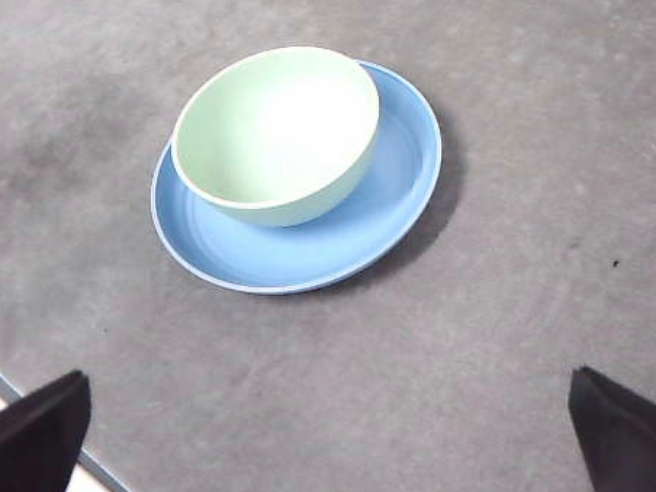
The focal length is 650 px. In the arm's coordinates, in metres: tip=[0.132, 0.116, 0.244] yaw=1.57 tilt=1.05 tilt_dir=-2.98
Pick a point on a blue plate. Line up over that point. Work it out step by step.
Blue plate: at (246, 257)
Going straight down, the gripper lands: below the picture
Error right in the picture ≈ -0.110 m
Error up in the picture ≈ 0.192 m
Picture right, in the arm's axes = (cos(yaw), sin(yaw)) = (cos(1.57), sin(1.57)) = (0.001, 1.000)
Picture up, in the arm's axes = (-sin(yaw), cos(yaw)) = (-1.000, 0.001)
Move = error right × picture right + error up × picture up = -0.110 × (0.001, 1.000) + 0.192 × (-1.000, 0.001) = (-0.192, -0.110) m
Goal = tip + move = (0.132, 0.116) + (-0.192, -0.110) = (-0.060, 0.006) m
Distance to move = √((-0.192)² + (-0.110)²) = 0.221 m
Lined up before the move (within 0.02 m)? 0.221 ≥ 0.02, so no
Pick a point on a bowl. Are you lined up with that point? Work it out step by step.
Bowl: at (275, 140)
Going straight down, the gripper lands: below the picture
Error right in the picture ≈ -0.093 m
Error up in the picture ≈ 0.285 m
Picture right, in the arm's axes = (cos(yaw), sin(yaw)) = (cos(1.57), sin(1.57)) = (0.001, 1.000)
Picture up, in the arm's axes = (-sin(yaw), cos(yaw)) = (-1.000, 0.001)
Move = error right × picture right + error up × picture up = -0.093 × (0.001, 1.000) + 0.285 × (-1.000, 0.001) = (-0.285, -0.093) m
Goal = tip + move = (0.132, 0.116) + (-0.285, -0.093) = (-0.153, 0.023) m
Distance to move = √((-0.285)² + (-0.093)²) = 0.300 m
Lined up (within 0.02 m)? 0.300 ≥ 0.02, so no
